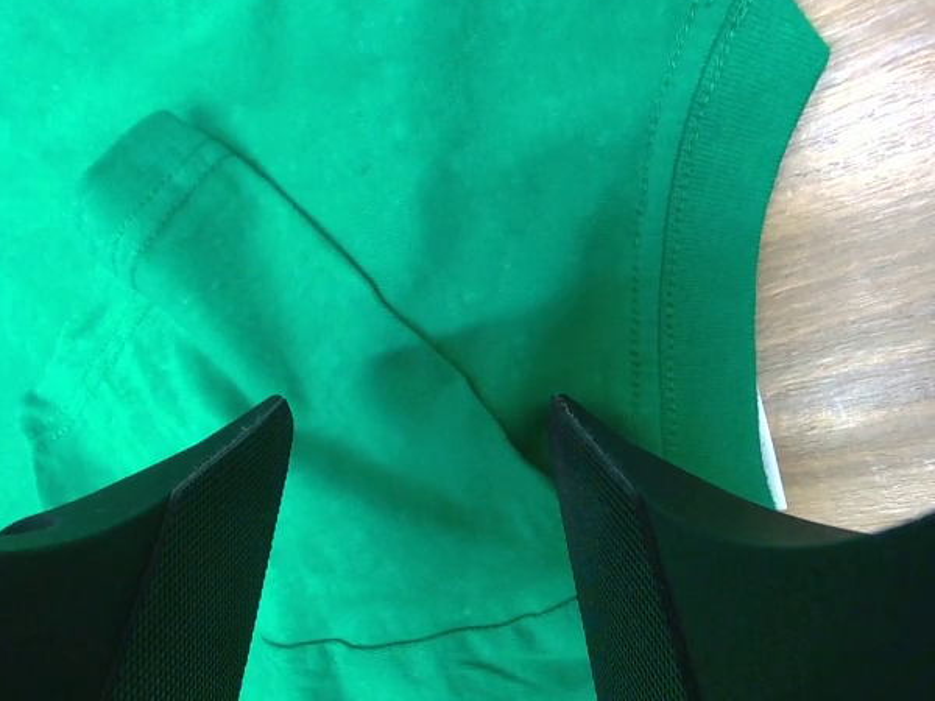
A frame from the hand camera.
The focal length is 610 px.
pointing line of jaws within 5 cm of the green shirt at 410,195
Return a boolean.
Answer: true
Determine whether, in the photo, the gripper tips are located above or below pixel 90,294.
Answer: below
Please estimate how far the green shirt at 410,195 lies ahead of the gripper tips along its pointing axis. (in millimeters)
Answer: 46
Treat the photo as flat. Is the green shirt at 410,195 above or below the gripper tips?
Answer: above
